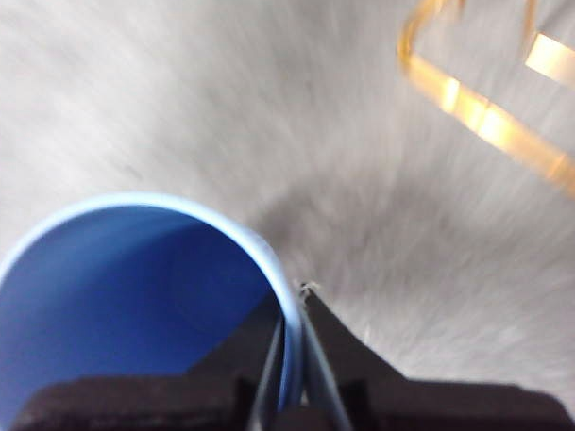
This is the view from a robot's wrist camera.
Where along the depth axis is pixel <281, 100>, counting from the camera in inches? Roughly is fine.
9 in
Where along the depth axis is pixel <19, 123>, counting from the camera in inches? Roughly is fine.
12 in
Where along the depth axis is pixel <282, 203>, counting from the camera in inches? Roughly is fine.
9 in
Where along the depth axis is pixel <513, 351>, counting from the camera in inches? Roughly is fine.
7 in
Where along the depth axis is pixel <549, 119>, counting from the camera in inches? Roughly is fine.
7 in
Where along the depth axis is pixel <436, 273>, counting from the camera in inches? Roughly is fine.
8 in
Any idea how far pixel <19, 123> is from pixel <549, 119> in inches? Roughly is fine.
12 in
